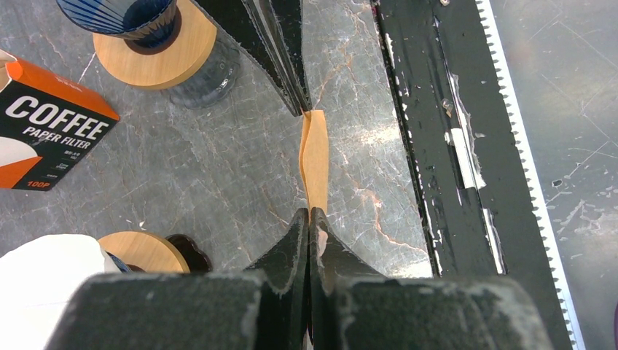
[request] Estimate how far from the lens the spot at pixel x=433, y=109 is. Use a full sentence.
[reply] From the lens, the spot at pixel x=433, y=109 is about 36.7 cm away.
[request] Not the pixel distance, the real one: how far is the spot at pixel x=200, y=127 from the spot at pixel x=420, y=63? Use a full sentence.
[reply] Measured in 3D, the distance from the spot at pixel x=200, y=127 to the spot at pixel x=420, y=63 is 28.0 cm.
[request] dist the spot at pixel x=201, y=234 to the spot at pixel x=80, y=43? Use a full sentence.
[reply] The distance from the spot at pixel x=201, y=234 to the spot at pixel x=80, y=43 is 31.3 cm.
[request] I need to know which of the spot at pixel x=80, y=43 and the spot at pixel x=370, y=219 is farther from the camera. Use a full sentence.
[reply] Between the spot at pixel x=370, y=219 and the spot at pixel x=80, y=43, the one that lies farther from the camera is the spot at pixel x=80, y=43.
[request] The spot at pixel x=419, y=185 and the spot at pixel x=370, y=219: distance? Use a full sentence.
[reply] The spot at pixel x=370, y=219 lies at a distance from the spot at pixel x=419, y=185 of about 6.8 cm.
